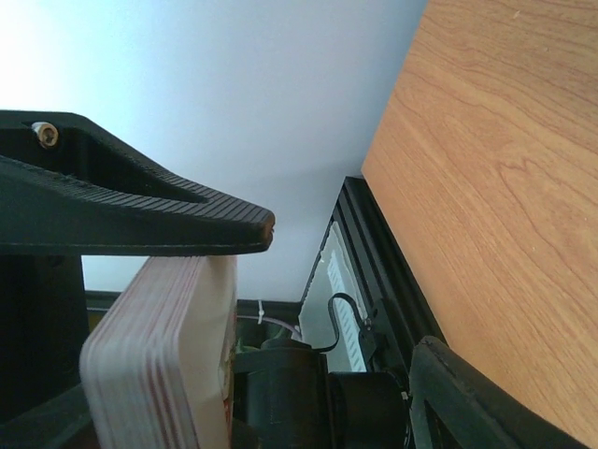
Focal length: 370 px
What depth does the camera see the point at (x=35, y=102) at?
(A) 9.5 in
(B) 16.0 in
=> (B)
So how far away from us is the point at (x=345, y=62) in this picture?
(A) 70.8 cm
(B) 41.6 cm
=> (B)
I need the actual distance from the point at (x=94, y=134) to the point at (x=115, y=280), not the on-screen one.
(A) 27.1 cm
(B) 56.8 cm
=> (B)
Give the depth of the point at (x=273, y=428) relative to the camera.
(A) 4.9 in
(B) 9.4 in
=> (B)
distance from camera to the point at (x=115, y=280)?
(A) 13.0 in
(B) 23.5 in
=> (B)
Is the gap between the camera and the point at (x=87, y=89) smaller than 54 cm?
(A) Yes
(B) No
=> (A)
